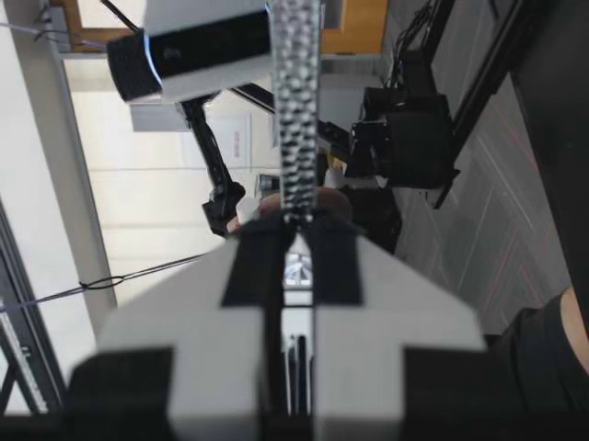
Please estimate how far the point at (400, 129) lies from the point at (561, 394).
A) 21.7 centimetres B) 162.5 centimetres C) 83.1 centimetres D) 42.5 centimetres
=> D) 42.5 centimetres
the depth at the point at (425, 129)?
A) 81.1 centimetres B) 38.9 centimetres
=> A) 81.1 centimetres
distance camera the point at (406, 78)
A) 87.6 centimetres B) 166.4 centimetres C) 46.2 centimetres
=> A) 87.6 centimetres
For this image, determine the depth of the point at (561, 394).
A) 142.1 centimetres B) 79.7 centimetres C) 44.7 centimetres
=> B) 79.7 centimetres
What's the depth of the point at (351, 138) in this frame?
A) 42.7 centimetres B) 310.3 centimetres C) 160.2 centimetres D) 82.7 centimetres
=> D) 82.7 centimetres
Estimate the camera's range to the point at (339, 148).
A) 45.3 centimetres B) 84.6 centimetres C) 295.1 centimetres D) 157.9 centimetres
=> B) 84.6 centimetres
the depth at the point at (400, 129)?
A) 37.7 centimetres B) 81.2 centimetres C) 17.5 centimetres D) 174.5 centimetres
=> B) 81.2 centimetres
